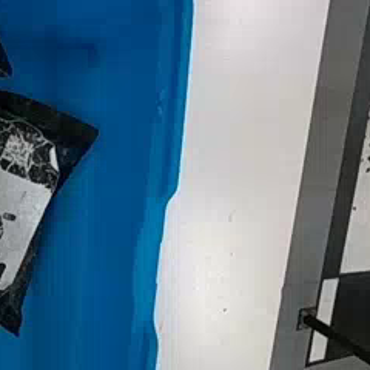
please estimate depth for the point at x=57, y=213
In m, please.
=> Around 0.226 m.
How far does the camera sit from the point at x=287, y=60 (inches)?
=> Around 12.0 in.
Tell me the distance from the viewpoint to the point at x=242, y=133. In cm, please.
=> Around 29.3 cm.
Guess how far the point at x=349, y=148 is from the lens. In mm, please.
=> Around 1559 mm.
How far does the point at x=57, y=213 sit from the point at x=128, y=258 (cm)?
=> Around 6.9 cm.
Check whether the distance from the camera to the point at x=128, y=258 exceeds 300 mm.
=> No.
